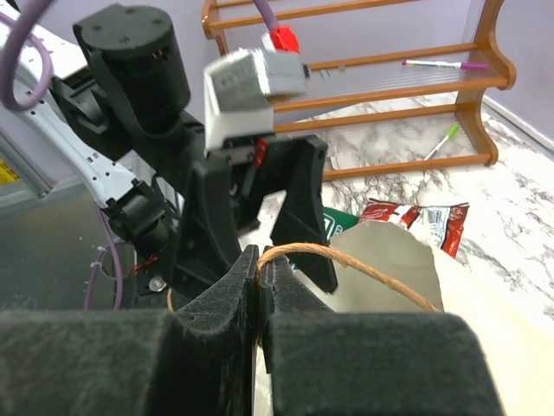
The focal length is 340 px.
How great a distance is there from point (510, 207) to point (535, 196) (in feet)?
0.177

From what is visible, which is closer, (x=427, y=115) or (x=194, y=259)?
(x=194, y=259)

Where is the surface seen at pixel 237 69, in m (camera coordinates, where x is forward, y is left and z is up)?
(0.188, 0.023, 0.077)

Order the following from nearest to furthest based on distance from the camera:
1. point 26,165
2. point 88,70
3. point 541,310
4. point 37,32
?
point 88,70 → point 37,32 → point 541,310 → point 26,165

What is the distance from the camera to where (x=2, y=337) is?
3.2 centimetres

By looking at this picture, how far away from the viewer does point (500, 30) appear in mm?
706

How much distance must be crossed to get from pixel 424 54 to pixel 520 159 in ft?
0.894

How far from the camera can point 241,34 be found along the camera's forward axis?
26.11 inches

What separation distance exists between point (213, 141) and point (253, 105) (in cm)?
3.3

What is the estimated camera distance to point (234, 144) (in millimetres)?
222

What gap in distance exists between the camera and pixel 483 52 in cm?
60.6

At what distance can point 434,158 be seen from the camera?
0.671 m

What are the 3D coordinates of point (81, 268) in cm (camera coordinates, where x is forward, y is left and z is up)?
(61.7, 36.0, -10.7)

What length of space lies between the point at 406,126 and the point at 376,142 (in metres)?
0.083

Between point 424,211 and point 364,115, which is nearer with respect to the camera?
point 424,211

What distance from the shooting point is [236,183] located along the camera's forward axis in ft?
0.828

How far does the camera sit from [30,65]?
30.3cm
